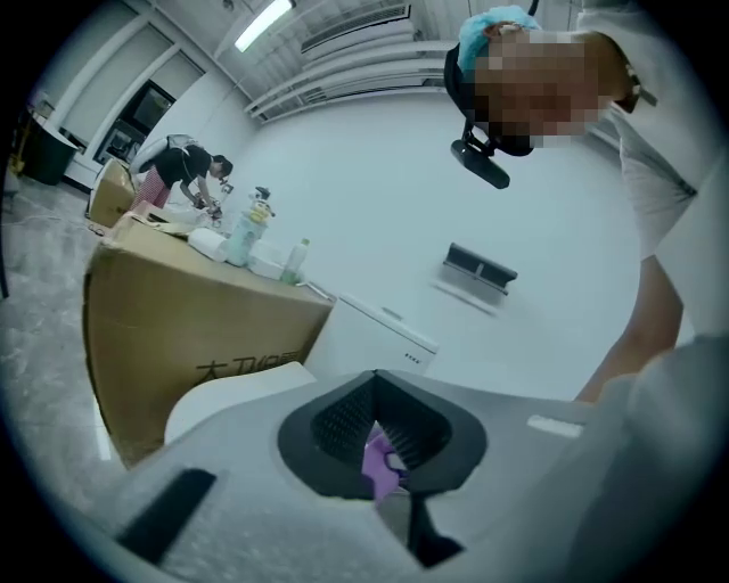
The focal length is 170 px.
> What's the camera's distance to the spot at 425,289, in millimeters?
742
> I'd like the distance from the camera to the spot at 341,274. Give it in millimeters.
903
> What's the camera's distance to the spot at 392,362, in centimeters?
47.0
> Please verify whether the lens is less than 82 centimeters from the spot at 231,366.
yes
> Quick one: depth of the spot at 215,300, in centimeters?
26.2
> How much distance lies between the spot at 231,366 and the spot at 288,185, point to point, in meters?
1.507
